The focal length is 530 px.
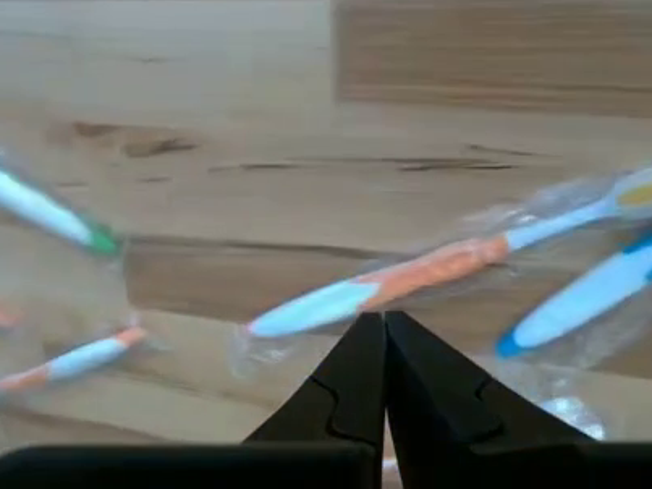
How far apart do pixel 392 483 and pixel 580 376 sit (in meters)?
0.109

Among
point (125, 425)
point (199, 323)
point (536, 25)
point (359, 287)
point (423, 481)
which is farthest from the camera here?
point (125, 425)

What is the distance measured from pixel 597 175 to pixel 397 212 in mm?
66

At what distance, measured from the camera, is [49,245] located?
0.798ft

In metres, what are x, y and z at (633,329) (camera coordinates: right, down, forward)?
(0.110, 0.030, 0.184)

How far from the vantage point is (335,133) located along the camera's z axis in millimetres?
180

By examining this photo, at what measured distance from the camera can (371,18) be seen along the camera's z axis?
0.158 metres

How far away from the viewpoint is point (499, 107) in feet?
0.527

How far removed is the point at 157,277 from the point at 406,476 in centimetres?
17.6

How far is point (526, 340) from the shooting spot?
19.3 cm

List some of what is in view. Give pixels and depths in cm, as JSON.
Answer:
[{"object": "orange-handled toothbrush", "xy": [461, 264], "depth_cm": 18.8}]

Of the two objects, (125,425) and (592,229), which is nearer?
(592,229)

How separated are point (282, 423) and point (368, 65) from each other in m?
0.131

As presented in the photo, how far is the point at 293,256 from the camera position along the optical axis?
209 millimetres

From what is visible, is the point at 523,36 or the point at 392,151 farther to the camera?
the point at 392,151

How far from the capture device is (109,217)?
0.226 meters

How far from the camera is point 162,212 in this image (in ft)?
0.711

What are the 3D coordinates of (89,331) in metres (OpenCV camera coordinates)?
(-0.117, 0.043, 0.265)
